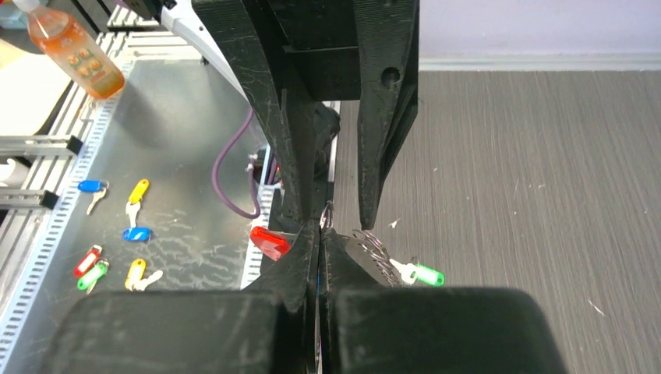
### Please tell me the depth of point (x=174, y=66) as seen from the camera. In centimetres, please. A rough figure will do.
Around 72 centimetres

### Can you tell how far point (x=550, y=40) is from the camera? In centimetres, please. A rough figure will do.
Around 66 centimetres

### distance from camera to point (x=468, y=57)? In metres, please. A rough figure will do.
Around 0.67 metres

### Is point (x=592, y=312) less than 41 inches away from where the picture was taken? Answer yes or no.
Yes

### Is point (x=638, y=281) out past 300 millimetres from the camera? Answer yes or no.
Yes

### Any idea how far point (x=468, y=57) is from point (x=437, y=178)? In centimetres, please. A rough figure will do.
Around 29 centimetres

